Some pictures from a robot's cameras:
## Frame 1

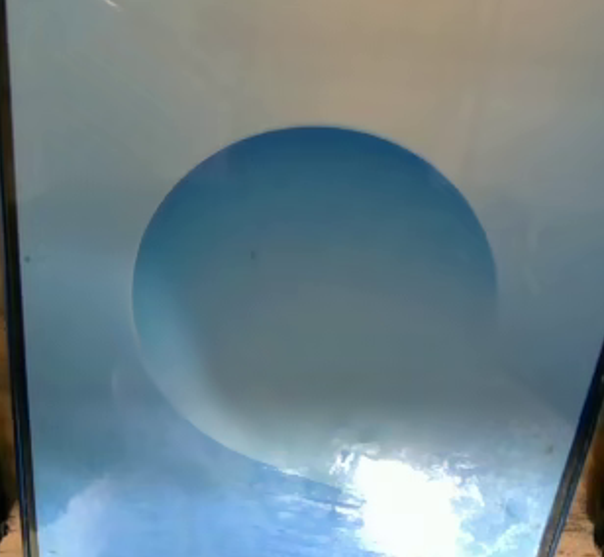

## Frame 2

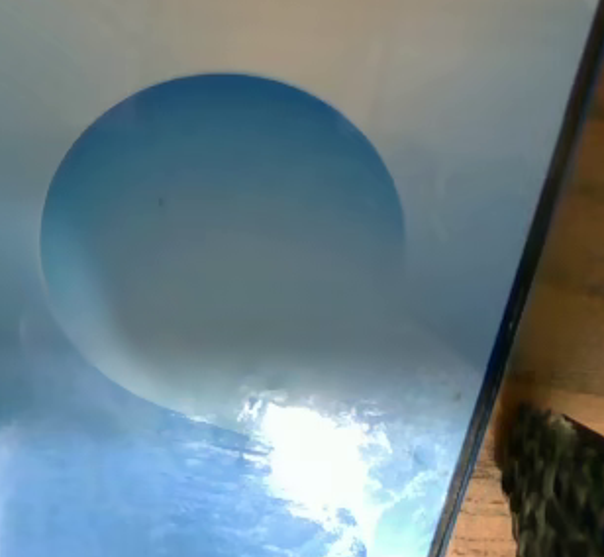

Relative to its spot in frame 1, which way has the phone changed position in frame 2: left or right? left
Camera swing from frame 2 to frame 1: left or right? left
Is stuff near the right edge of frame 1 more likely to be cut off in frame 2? no
